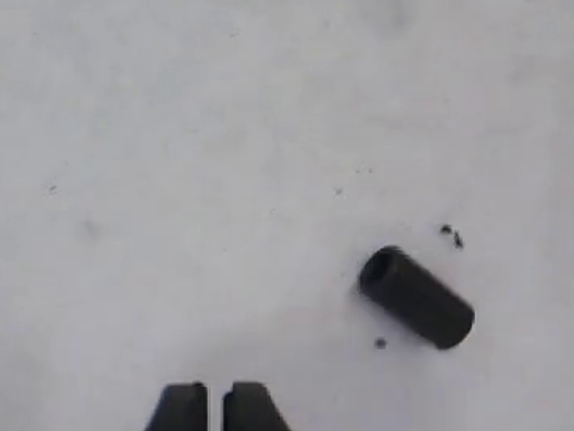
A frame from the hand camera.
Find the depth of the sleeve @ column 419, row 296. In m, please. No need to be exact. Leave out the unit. 0.25
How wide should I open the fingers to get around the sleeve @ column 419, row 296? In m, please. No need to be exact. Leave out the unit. 0.02
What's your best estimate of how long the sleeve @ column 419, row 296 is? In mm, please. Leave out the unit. 41
